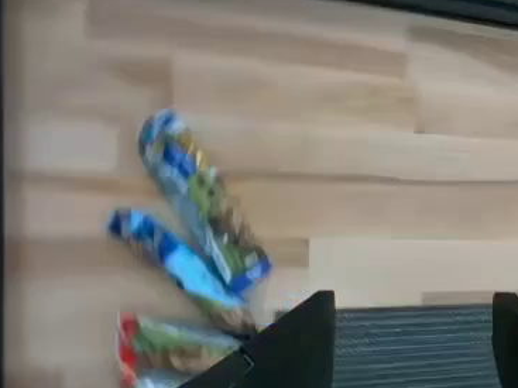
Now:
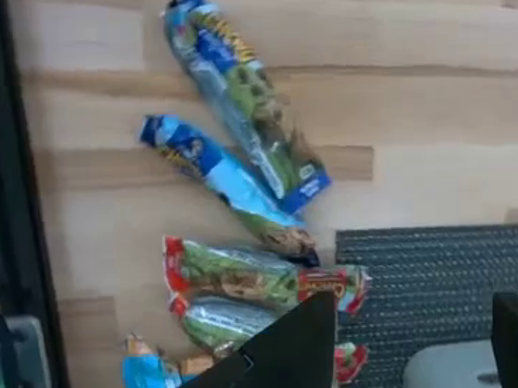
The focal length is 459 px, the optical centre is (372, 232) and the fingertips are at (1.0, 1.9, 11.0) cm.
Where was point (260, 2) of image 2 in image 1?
[220, 122]
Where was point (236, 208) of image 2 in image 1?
[188, 289]
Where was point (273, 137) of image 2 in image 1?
[224, 230]
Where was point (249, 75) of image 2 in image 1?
[206, 179]
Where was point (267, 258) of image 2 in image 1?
[213, 334]
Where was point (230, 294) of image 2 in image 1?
[176, 366]
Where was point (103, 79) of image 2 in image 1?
[79, 179]
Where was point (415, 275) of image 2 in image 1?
[344, 350]
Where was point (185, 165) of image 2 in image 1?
[145, 252]
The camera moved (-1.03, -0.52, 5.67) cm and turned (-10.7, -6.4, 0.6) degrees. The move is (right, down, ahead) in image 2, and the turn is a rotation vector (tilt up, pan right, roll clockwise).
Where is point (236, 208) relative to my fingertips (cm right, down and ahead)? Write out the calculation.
Match in image 1: (188, 289)
Lens distortion: small, but the shift is too small to rely on once the turn is undone
Depth by eye ≈ 26.5 cm
Right of the camera = (x − centre x) × depth ÷ focal length = (236 − 372) × 26.5 ÷ 459 = -7.9 cm
Down from the camera = (y − centre y) × depth ÷ focal length = (208 − 232) × 26.5 ÷ 459 = -1.4 cm
Offset = (right, down, depth) − fingertips = (-7.9, -1.4, 26.5) − (1.0, 1.9, 11.0) = (-8.9, -3.3, 15.5) cm
Between the fingers? no
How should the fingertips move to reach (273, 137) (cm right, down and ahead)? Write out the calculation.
Match in image 1: (224, 230)
Lens distortion: small
With the camera's turn undone = (224, 230) rotated by (10.7, 6.4, -0.6) degrees = (276, 146)
Shift in y = 146 − 137 = 9 px, too small to triangulate
Depth by eye ≈ 26.6 cm
Right of the camera = (x − centre x) × depth ÷ focal length = (273 − 372) × 26.6 ÷ 459 = -5.7 cm
Down from the camera = (y − centre y) × depth ÷ focal length = (137 − 232) × 26.6 ÷ 459 = -5.5 cm
Offset = (right, down, depth) − fingertips = (-5.7, -5.5, 26.6) − (1.0, 1.9, 11.0) = (-6.7, -7.4, 15.6) cm
Between the fingers? no
